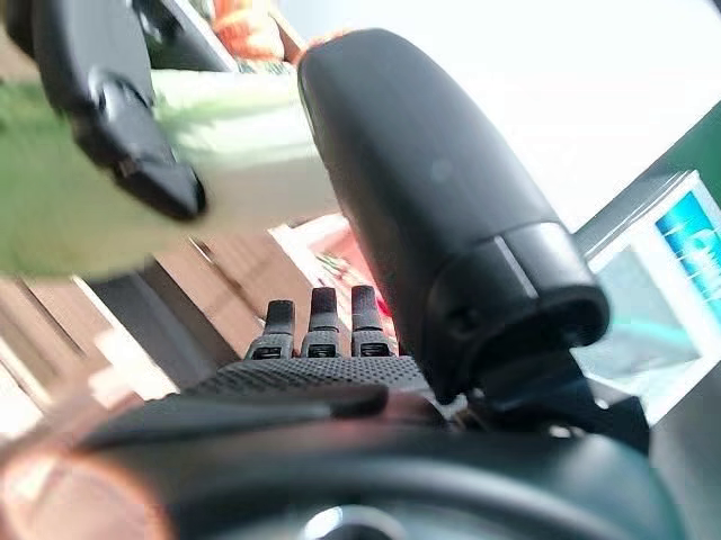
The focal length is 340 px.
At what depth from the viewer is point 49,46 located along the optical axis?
0.122m

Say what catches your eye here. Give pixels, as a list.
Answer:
- vegetable (237, 136)

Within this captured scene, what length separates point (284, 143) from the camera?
0.561 ft

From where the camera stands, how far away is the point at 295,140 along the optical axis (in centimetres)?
17.1

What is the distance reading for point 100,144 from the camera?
135 mm

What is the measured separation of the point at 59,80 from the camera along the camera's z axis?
0.124 meters
